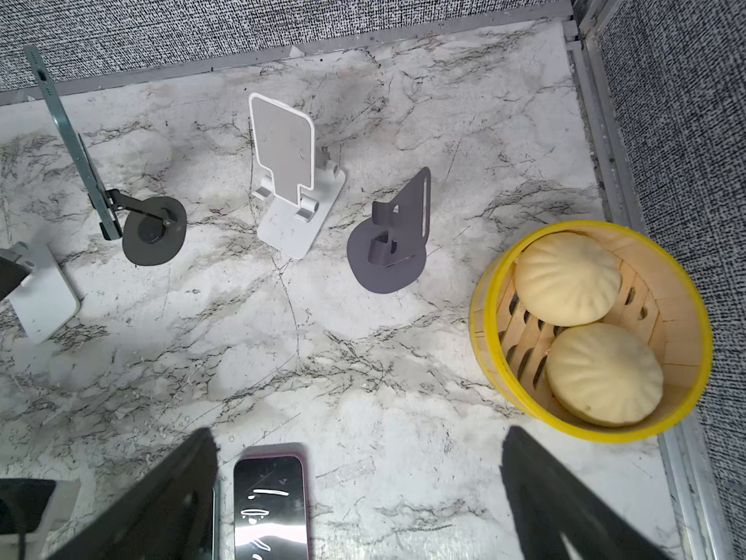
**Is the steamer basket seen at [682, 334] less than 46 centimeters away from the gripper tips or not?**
Yes

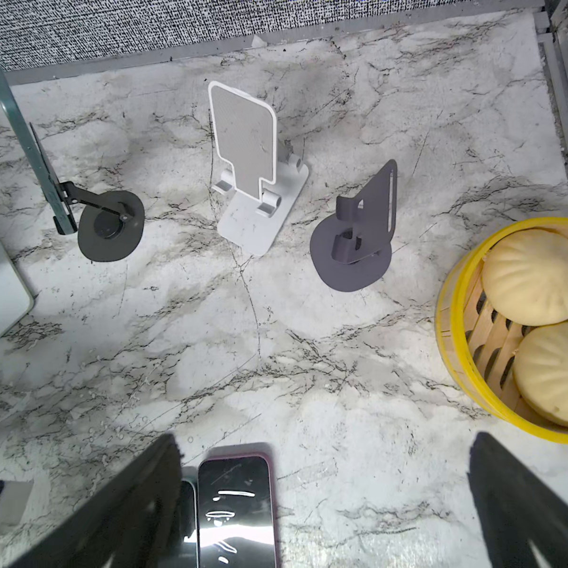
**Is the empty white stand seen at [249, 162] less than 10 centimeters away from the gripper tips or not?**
No

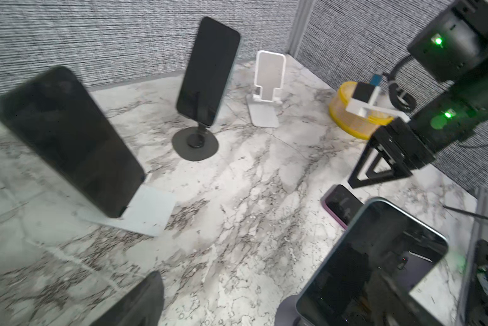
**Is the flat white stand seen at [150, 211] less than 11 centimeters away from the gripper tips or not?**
No

